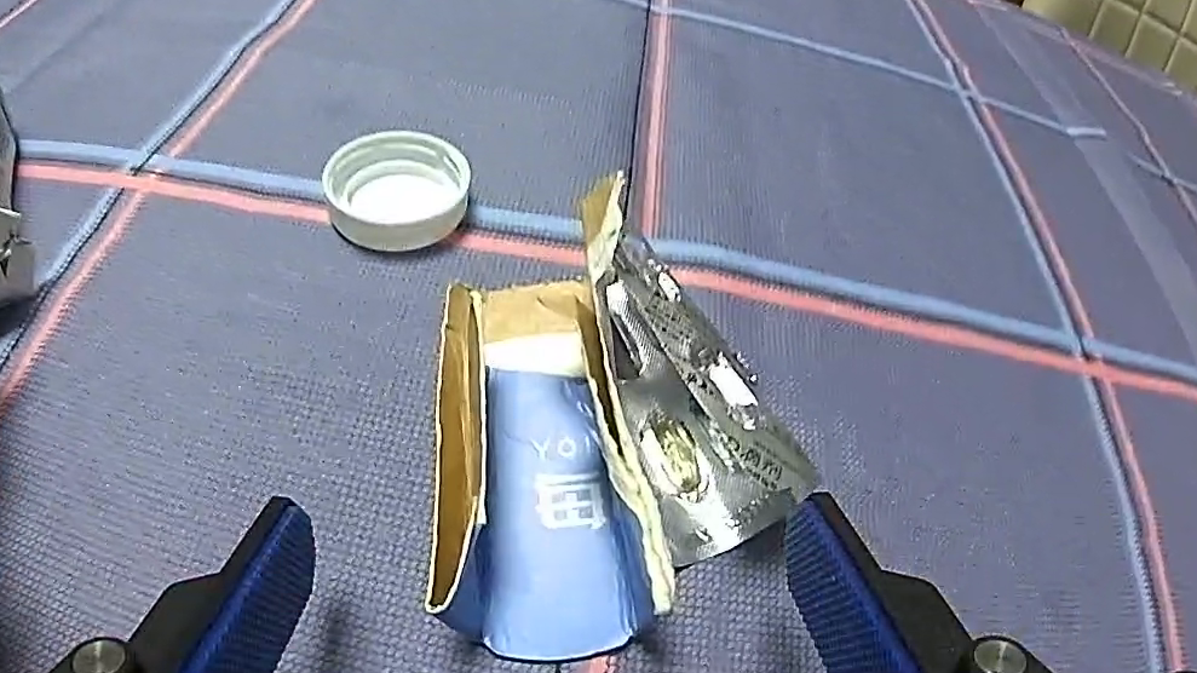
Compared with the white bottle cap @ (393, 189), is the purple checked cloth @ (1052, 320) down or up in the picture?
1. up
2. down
2
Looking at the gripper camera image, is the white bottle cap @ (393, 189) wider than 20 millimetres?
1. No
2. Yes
2
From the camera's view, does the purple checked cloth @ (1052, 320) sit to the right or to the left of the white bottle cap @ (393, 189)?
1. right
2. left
1
